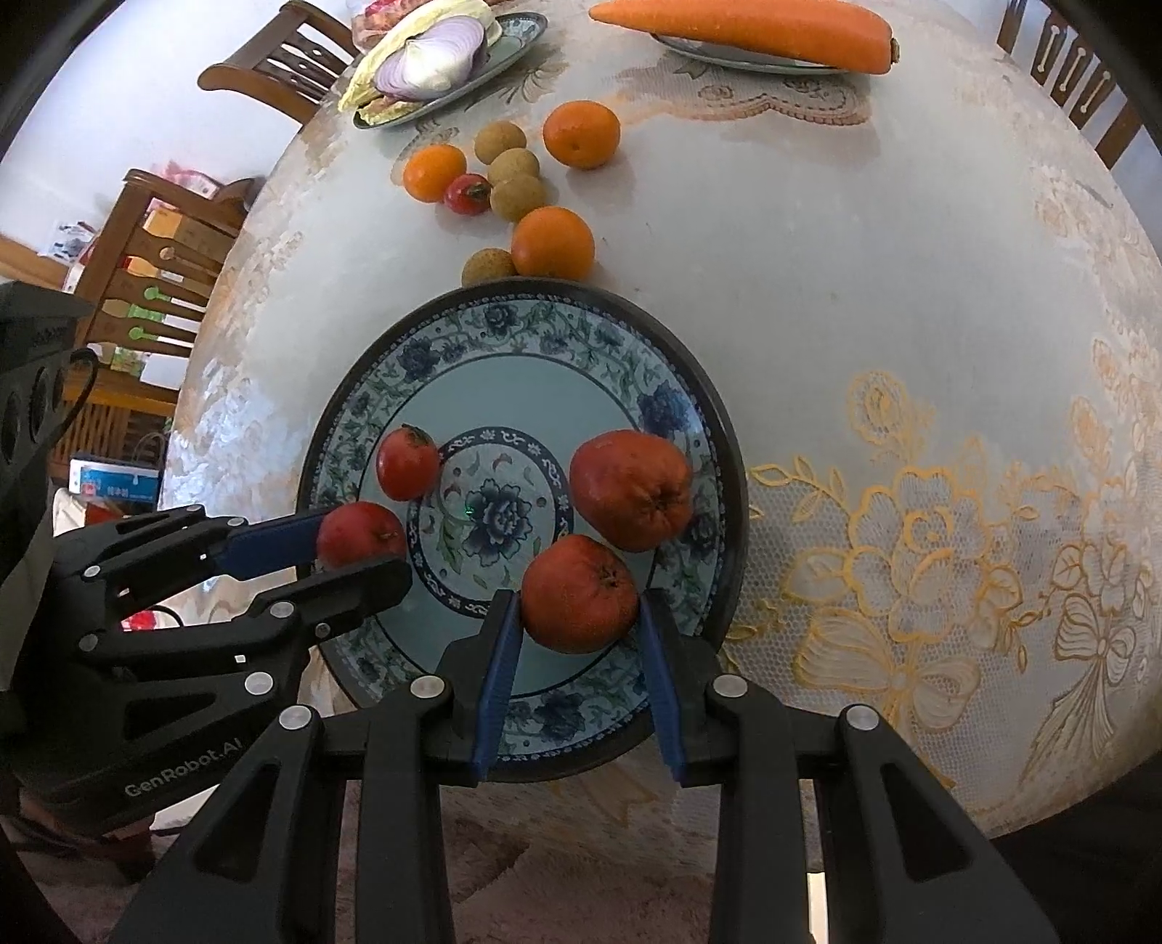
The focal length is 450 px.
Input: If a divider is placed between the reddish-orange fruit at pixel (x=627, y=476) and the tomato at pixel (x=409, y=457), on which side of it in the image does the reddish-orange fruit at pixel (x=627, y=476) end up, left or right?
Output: Right.
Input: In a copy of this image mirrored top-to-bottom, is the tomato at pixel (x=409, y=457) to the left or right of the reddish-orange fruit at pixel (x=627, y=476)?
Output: Left.
